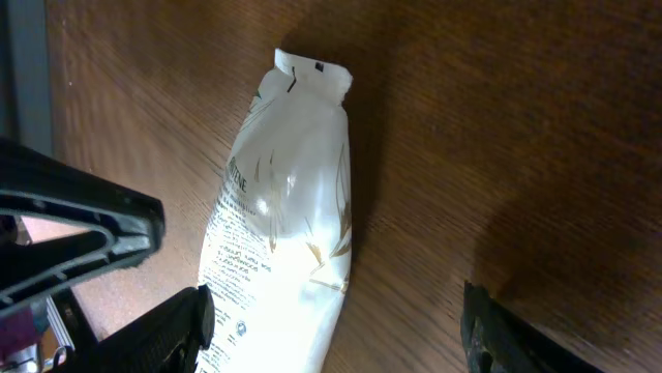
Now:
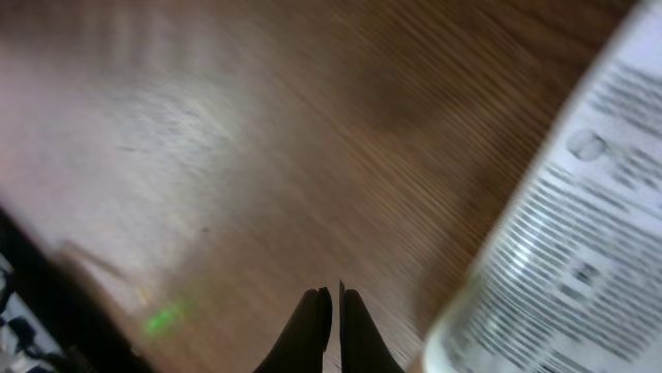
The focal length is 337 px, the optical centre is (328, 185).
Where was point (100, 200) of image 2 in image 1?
[109, 299]
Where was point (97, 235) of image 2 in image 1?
[111, 323]
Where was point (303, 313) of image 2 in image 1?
on the gripper
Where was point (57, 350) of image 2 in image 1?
out of view
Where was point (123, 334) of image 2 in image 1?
out of view
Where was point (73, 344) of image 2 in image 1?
out of view
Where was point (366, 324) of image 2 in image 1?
on the gripper
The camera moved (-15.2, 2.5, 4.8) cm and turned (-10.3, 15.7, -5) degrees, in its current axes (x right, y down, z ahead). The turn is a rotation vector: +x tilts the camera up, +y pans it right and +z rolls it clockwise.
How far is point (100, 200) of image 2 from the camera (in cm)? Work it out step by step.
Same point in image 1: (109, 299)
Lens distortion: small
Corrected for the turn = (109, 299) rotated by (10.3, -15.7, 5) degrees = (-49, 227)
Parallax in x = -49 - 100 = -149 px
Pixels from centre = -49 - 328 = -377 px
Depth = (focal length * move right - pixels from centre * move ahead) / parallax = (337 * (-15.2) - (-377) * 4.8) / (-149) = (-5122.4 - (-1809.6)) / (-149) = -3312.8 / (-149) = 22.2 cm
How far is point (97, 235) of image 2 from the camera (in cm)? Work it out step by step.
Same point in image 1: (111, 323)
Lens distortion: small
Corrected for the turn = (111, 323) rotated by (10.3, -15.7, 5) degrees = (-44, 255)
Parallax in x = -44 - 97 = -141 px
Pixels from centre = -44 - 328 = -372 px
Depth = (focal length * move right - pixels from centre * move ahead) / parallax = (337 * (-15.2) - (-372) * 4.8) / (-141) = (-5122.4 - (-1785.6)) / (-141) = -3336.8 / (-141) = 23.7 cm
